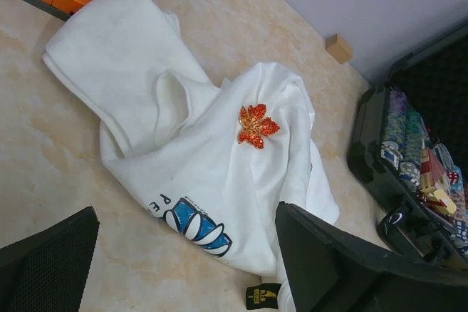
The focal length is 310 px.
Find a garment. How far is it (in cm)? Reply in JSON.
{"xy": [211, 183], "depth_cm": 26.8}
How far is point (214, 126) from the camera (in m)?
0.266
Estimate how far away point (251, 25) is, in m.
0.460
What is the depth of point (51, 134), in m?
0.247
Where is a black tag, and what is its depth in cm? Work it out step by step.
Position in the image: (261, 295)
Endpoints: (246, 296), (276, 296)
Apparent size = 276 - 246 = 30 px
True size ≈ 3.0 cm
Depth = focal length × true size / apparent size = 310 × 3.0 / 30 = 31.0 cm
